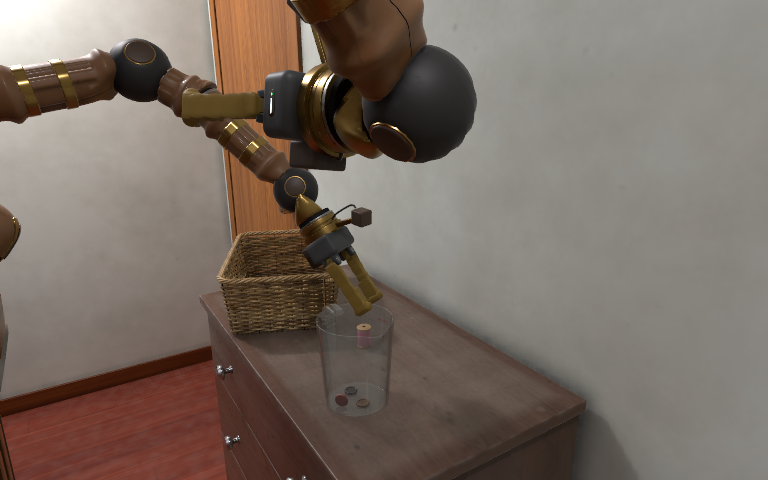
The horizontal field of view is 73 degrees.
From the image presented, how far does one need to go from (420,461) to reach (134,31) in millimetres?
2190

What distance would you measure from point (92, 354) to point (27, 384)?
272 mm

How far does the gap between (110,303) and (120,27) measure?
47.79 inches

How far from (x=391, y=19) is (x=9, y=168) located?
2.342 metres

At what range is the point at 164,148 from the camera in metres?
2.343

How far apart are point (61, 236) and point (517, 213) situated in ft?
6.817

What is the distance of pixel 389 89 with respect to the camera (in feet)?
0.956

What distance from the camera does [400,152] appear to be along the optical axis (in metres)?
0.313

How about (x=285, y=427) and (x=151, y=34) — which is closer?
(x=285, y=427)

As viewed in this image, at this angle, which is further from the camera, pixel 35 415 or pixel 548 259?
pixel 35 415

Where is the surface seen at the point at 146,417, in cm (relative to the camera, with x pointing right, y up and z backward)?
(-103.0, -77.0, -223.1)

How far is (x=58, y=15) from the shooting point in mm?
2024

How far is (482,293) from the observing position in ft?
3.362

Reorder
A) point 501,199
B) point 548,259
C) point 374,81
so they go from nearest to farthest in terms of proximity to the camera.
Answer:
point 374,81, point 548,259, point 501,199

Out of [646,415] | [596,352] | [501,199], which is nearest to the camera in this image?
[646,415]

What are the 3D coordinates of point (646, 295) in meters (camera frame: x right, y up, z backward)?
(0.370, -0.078, -0.725)

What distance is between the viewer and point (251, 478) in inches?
45.07

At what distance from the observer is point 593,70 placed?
2.425 ft

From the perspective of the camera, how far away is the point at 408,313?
1146mm

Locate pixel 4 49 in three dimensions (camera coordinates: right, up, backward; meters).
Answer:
(-1.447, 0.726, -1.961)

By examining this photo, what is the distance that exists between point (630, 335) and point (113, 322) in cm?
232.9

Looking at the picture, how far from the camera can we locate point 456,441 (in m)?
0.731

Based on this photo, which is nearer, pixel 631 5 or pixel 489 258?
pixel 631 5
